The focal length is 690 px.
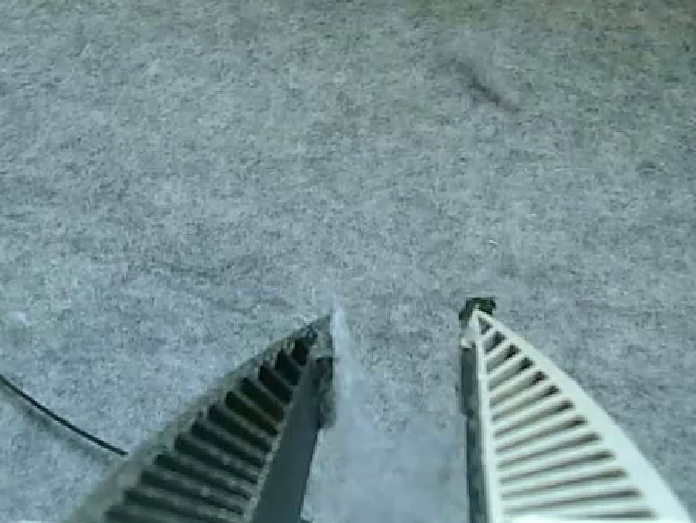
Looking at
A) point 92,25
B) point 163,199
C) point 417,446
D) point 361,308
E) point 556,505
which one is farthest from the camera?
point 92,25

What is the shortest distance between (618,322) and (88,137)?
0.192 metres

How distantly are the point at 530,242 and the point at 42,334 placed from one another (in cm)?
15.7

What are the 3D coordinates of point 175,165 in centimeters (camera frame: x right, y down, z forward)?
(-6.1, -3.4, 24.6)

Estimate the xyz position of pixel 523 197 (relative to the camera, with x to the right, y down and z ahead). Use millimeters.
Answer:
(59, -22, 234)

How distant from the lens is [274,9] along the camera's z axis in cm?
28.1

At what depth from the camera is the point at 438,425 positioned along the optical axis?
19.9 cm

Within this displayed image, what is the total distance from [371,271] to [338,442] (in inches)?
2.16

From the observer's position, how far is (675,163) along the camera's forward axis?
0.782ft

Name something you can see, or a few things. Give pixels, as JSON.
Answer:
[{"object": "thin black wire", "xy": [63, 422]}]

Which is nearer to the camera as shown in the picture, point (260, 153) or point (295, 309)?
point (295, 309)

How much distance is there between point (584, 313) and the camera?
214mm

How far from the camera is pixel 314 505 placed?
0.625ft

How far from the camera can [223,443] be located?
0.100 metres

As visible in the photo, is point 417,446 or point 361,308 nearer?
point 417,446

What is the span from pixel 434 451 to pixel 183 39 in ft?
0.607

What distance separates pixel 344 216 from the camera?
0.766 feet

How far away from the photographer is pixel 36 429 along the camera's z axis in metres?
0.203
